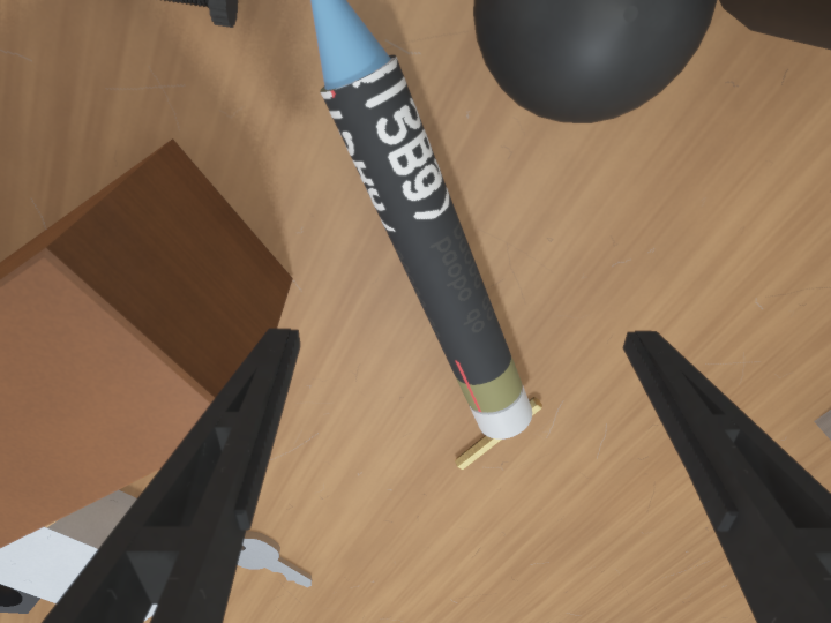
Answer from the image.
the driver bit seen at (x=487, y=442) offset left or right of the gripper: right by 0.015 meters
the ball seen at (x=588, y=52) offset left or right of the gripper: right by 0.017 meters
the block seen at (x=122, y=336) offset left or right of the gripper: left by 0.056 meters
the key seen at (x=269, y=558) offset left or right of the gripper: left by 0.066 meters
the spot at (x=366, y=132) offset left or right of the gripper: left by 0.018 meters
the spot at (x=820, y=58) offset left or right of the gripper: right by 0.080 meters
